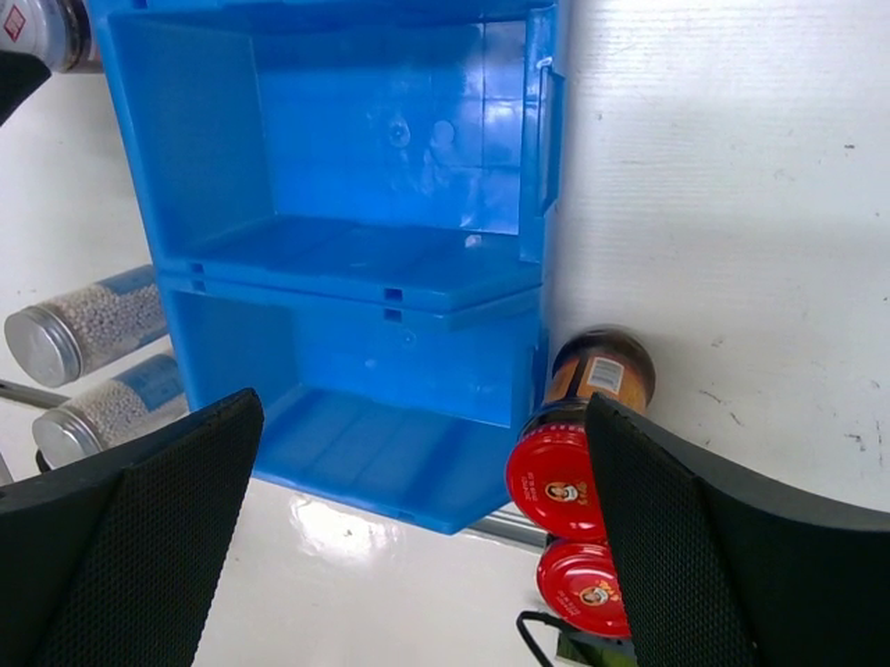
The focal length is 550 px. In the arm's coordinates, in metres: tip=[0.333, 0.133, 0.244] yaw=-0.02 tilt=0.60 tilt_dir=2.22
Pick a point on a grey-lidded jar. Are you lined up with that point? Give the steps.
Grey-lidded jar: at (73, 334)
Spot straight below the gripper: (579, 229)
Offset right in the image: about -0.310 m
Offset up in the image: about -0.074 m
Image right, in the arm's axes = (cos(yaw), sin(yaw)) = (cos(-0.02), sin(-0.02)) = (1.000, -0.020)
Image up, in the arm's axes = (-sin(yaw), cos(yaw)) = (0.020, 1.000)
Move = offset right * image right + offset up * image up = -0.310 * (1.000, -0.020) + (-0.074) * (0.020, 1.000) = (-0.311, -0.068) m
New position = tip + move = (0.333, 0.133) + (-0.311, -0.068) = (0.022, 0.065) m
Length of the move = sqrt((-0.311)^2 + (-0.068)^2) = 0.318 m
Lined up (within 0.02 m)? 0.318 >= 0.02, so no
